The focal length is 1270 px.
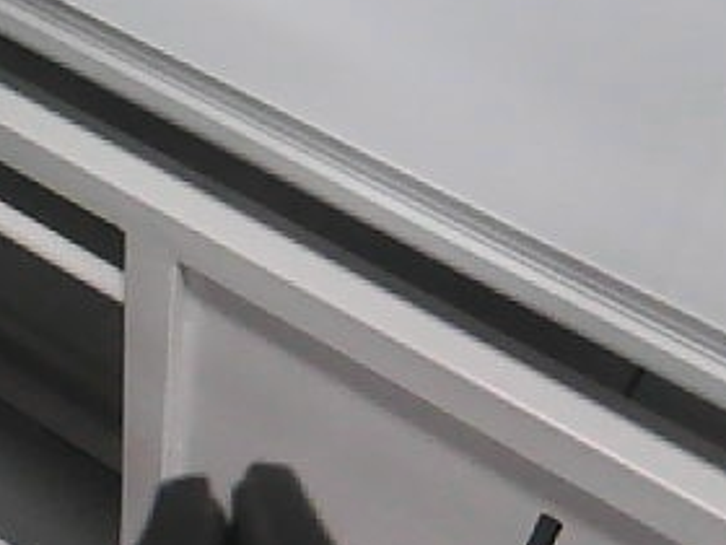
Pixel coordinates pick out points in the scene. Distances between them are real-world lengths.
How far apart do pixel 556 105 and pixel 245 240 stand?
0.383ft

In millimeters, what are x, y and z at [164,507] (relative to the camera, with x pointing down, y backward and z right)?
(19, -104, -16)

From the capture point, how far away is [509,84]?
0.913 feet

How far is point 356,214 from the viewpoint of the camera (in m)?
0.325

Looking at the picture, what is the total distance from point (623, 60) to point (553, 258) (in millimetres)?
59

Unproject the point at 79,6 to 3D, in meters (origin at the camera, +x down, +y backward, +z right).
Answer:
(-0.072, -0.334, -0.076)

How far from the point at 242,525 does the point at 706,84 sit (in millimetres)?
181

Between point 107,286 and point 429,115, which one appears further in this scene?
point 107,286

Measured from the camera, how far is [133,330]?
419mm

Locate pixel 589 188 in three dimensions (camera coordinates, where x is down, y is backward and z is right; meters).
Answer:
(-0.019, -0.286, 0.050)

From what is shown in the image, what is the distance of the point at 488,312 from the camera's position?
0.335 meters

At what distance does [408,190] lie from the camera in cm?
31.5

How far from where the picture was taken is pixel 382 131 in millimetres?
307

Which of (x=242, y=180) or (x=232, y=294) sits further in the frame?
(x=232, y=294)

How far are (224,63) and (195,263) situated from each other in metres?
0.076

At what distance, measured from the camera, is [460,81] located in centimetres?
28.5

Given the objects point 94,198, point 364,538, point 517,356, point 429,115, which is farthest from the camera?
point 364,538

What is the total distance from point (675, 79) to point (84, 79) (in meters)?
0.169

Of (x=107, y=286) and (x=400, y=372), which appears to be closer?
(x=400, y=372)

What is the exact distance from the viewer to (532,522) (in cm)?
38.8

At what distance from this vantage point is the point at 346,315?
35.2 cm

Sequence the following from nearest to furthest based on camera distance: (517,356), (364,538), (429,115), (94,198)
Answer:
(429,115)
(517,356)
(94,198)
(364,538)

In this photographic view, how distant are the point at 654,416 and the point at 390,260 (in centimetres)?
7.8
